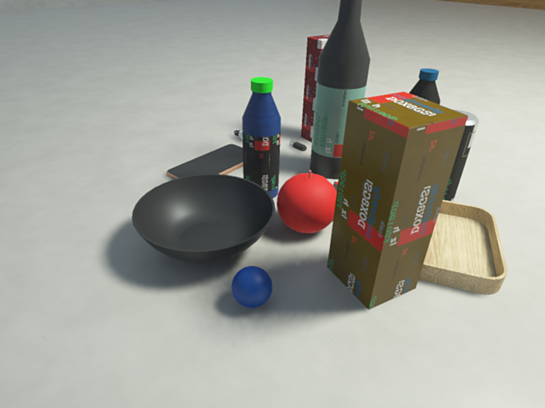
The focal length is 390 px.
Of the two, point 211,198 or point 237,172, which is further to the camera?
point 237,172

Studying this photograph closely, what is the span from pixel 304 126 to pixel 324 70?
0.694 feet

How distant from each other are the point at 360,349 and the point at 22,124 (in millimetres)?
820

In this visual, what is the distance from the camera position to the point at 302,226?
490mm

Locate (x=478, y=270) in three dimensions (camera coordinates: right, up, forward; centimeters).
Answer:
(24.4, -7.9, 46.3)

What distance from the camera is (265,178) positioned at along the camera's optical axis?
569mm

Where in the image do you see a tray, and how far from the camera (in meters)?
[465, 250], 0.495 meters

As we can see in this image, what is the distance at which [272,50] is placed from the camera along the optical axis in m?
1.513

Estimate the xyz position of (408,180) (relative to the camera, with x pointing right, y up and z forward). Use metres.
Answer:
(0.116, 0.020, 0.334)

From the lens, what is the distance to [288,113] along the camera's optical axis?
91.8 cm

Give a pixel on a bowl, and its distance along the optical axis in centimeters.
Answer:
(204,217), 53.9 centimeters

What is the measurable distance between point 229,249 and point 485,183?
0.472m

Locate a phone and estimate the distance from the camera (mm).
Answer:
(210, 163), 671 mm

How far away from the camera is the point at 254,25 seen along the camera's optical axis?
2.038m

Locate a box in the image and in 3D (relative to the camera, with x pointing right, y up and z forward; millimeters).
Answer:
(390, 192), at (102, 10, 337)

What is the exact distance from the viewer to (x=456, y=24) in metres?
2.256

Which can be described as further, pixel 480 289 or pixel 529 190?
pixel 529 190

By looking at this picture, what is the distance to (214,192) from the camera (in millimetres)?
549

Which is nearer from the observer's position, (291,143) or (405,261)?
(405,261)

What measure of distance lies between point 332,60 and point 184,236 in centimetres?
32.1

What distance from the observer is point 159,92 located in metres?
1.033
